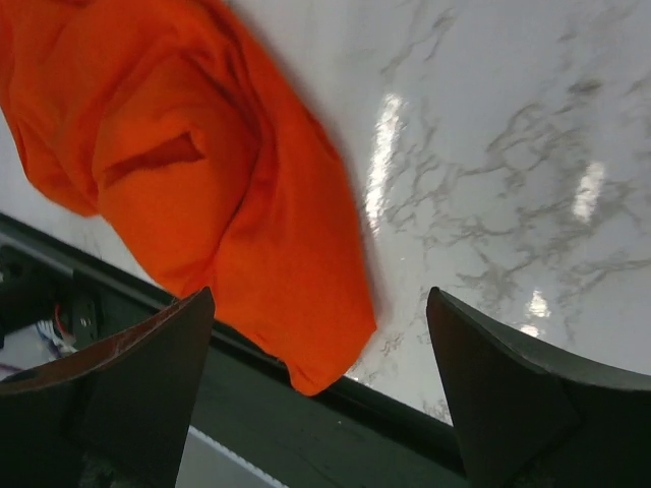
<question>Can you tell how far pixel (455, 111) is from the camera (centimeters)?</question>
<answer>22.4 centimeters.</answer>
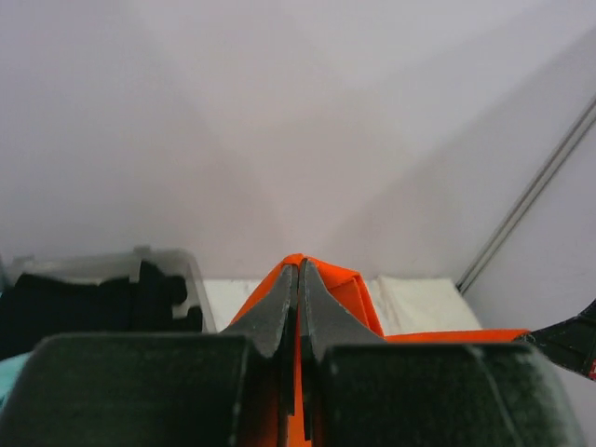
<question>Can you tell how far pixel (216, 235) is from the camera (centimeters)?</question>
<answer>81.6 centimeters.</answer>
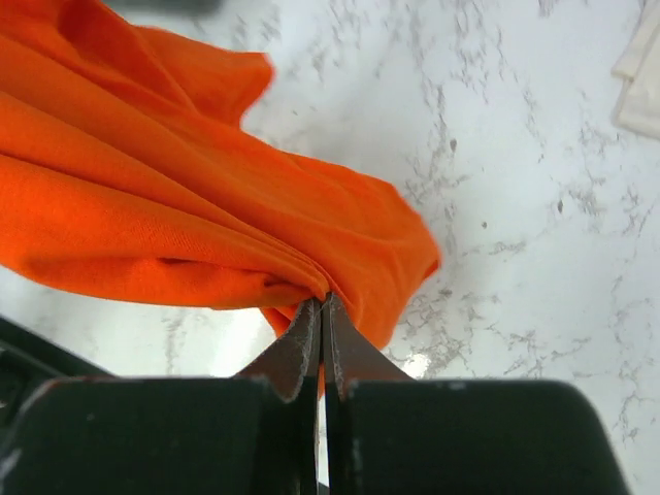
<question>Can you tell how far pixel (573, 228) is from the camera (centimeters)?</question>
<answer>41.5 centimeters.</answer>
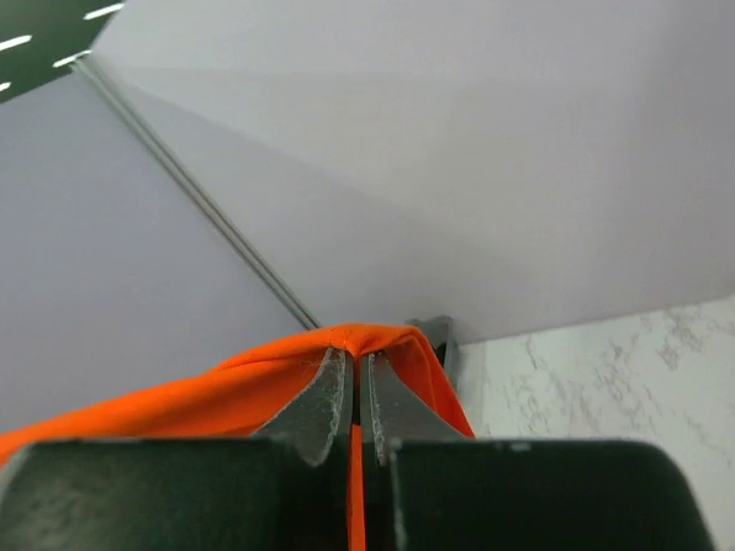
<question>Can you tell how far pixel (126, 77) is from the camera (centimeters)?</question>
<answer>95.7 centimeters.</answer>
